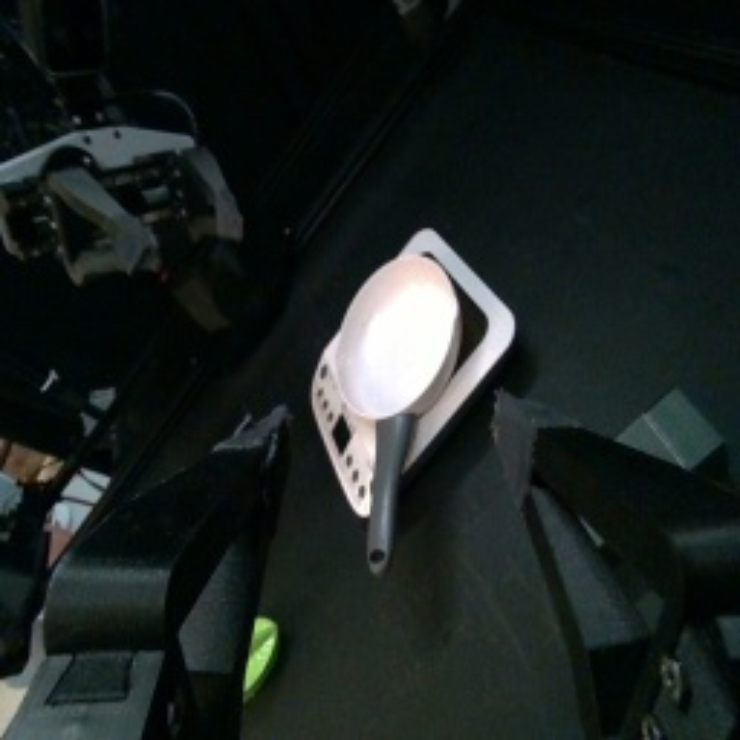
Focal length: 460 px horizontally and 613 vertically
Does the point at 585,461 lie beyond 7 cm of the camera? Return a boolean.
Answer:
true
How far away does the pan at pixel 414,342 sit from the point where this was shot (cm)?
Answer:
The camera is 38.4 cm from the pan at pixel 414,342.
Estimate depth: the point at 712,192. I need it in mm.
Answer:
Looks like 347 mm.
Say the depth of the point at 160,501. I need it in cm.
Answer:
9.0 cm or so.
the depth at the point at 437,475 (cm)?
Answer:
38.9 cm or so.
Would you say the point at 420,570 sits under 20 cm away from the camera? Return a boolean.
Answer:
false
